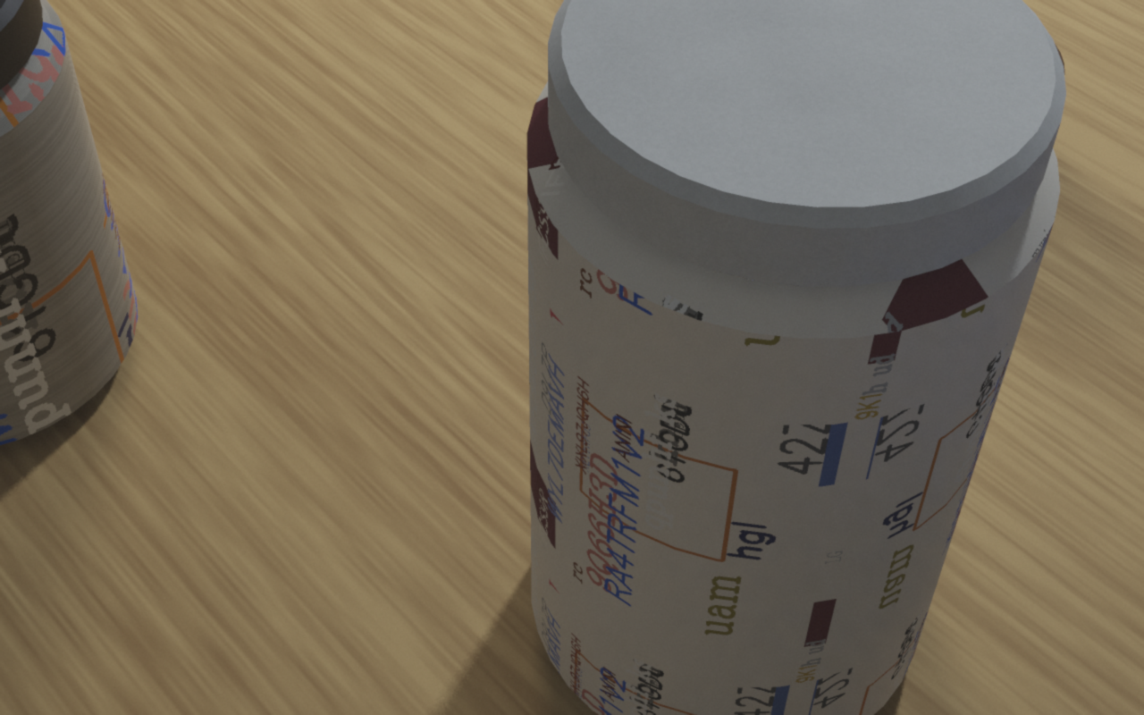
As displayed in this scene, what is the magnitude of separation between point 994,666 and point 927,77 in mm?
155

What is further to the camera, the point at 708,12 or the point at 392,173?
the point at 392,173

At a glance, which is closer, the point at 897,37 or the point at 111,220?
the point at 897,37

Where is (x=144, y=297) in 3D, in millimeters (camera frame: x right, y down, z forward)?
(-111, -16, 406)

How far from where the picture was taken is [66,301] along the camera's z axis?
0.352 meters

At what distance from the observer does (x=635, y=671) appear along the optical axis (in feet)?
0.978

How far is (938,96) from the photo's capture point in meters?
0.227

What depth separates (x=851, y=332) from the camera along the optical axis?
222 mm

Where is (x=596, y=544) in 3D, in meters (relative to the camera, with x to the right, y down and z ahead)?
(0.004, 0.033, 0.278)

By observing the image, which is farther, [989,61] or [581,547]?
[581,547]

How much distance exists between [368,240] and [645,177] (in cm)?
21.5

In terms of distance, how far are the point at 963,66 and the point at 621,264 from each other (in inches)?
2.31

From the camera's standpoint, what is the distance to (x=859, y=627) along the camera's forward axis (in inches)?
11.16

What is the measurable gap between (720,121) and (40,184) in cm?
17.1

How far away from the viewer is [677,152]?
0.218 metres

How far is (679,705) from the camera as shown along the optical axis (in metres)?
0.300

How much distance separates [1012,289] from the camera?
23.2 centimetres

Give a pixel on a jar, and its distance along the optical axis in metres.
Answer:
[770,332], 0.222 metres
